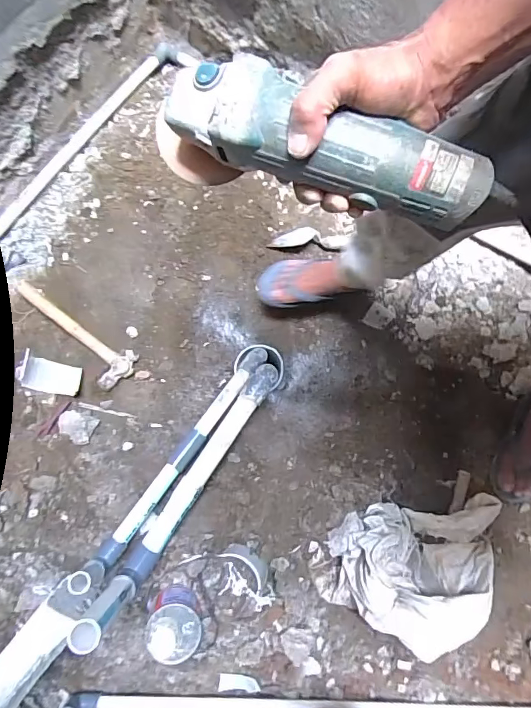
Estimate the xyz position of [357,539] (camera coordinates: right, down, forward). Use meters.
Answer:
(0.174, 0.352, 0.829)

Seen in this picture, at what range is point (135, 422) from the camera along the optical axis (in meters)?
1.01

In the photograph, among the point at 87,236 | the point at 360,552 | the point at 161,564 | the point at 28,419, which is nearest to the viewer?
the point at 360,552

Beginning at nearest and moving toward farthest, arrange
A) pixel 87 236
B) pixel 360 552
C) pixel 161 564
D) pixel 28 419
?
pixel 360 552 → pixel 161 564 → pixel 28 419 → pixel 87 236

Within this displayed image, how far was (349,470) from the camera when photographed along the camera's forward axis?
3.019ft

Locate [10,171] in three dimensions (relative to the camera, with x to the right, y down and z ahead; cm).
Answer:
(-63.6, -45.4, 108.7)

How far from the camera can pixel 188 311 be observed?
3.481ft

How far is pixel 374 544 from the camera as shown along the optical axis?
0.81 metres

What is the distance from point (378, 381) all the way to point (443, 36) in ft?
2.54

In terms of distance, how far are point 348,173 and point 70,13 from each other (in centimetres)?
108.3

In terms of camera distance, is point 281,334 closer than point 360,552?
No

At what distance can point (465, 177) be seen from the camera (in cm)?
30.5

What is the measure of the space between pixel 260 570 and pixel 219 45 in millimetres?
1328

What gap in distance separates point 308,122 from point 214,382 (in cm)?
80.4

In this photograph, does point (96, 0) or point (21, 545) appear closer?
point (21, 545)

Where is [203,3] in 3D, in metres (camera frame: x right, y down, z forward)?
(-0.159, -0.898, 1.119)

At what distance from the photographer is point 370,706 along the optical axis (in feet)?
2.72

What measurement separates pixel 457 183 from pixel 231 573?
84.1 centimetres

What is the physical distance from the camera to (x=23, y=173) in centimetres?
111.7

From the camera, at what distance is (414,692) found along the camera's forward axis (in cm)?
84.4

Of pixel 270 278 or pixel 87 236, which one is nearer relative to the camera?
pixel 270 278

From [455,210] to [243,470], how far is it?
30.84 inches

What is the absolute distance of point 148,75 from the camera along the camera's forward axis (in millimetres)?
1261
